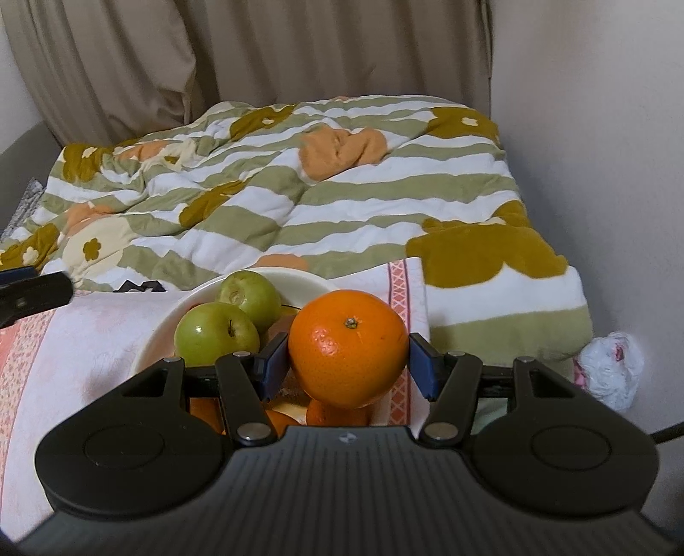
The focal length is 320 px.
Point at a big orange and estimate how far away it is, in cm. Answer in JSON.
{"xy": [347, 344], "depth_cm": 11.5}
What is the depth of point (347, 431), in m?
0.058
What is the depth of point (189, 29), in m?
0.874
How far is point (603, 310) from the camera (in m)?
0.495
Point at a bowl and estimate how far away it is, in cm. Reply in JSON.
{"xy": [298, 288], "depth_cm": 24.6}
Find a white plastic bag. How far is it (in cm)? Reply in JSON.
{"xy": [609, 365], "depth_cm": 39.7}
